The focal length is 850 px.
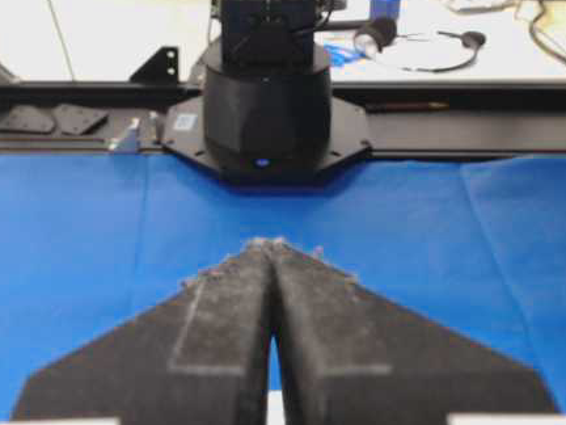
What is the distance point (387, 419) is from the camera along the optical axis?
0.079 meters

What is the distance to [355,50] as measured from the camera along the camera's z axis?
4.137 feet

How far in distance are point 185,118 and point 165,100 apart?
0.085m

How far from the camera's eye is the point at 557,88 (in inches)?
37.03

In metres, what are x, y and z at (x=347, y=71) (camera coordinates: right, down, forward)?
(0.089, -0.194, 1.185)

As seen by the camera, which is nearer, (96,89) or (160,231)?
(160,231)

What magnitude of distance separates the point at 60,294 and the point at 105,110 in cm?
34.2

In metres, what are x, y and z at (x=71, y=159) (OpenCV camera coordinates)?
(-0.208, -0.052, 0.832)

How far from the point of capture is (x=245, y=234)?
0.718 metres

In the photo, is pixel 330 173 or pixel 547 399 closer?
pixel 547 399

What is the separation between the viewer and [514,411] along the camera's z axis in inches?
3.14

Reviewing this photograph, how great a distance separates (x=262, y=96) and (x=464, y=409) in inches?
27.12

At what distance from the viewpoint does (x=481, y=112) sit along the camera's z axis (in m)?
0.934

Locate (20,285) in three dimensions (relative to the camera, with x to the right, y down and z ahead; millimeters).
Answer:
(-201, 56, 645)

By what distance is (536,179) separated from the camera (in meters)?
0.814

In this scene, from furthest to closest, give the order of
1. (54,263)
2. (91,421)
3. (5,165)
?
(5,165) → (54,263) → (91,421)

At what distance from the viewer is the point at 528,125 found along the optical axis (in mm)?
904

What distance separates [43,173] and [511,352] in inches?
18.07

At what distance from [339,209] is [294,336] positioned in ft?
2.100

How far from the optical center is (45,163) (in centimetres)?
82.2

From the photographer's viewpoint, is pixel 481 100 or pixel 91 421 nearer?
pixel 91 421

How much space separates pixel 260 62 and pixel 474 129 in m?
0.265

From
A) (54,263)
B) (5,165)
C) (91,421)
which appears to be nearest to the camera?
(91,421)
